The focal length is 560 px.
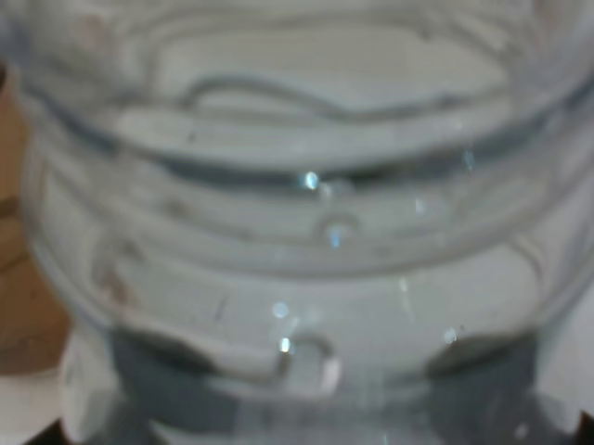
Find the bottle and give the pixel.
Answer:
(298,232)

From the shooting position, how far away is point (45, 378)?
7.62 inches
